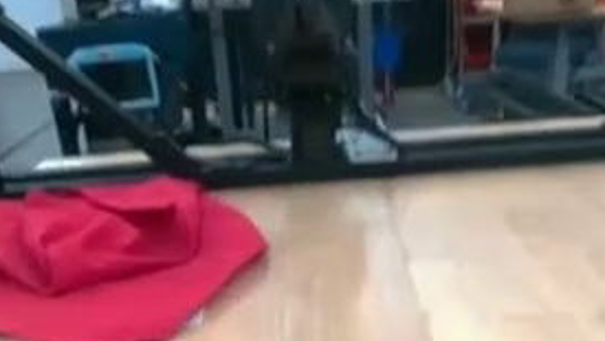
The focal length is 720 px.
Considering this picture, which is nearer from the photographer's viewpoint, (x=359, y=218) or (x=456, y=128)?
(x=359, y=218)

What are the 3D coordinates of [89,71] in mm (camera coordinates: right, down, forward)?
(-706, -321, 2424)

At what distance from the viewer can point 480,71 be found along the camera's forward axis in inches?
140.41

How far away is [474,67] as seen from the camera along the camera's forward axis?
3593mm

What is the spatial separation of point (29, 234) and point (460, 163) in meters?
0.41

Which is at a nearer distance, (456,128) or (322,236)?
(322,236)

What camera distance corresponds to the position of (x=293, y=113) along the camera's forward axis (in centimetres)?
73.0

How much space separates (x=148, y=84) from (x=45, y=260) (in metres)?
1.99

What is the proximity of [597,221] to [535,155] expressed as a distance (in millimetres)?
155

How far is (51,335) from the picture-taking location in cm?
46.0

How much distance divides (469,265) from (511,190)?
162 mm

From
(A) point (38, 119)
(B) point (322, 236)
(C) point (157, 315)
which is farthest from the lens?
(A) point (38, 119)

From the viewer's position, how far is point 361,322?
0.45 m

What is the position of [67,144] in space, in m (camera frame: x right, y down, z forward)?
(-0.828, -0.088, 2.546)

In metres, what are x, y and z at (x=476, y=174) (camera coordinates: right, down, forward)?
(0.168, 0.006, 0.704)

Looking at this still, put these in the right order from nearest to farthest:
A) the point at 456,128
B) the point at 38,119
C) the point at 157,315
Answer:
the point at 157,315, the point at 456,128, the point at 38,119

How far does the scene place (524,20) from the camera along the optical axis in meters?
2.56

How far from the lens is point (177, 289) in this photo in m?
0.50

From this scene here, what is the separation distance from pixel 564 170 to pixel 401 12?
3.12 meters

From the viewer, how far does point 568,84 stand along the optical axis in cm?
300.2

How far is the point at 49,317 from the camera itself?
1.570 feet

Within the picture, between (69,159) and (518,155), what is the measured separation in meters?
0.49
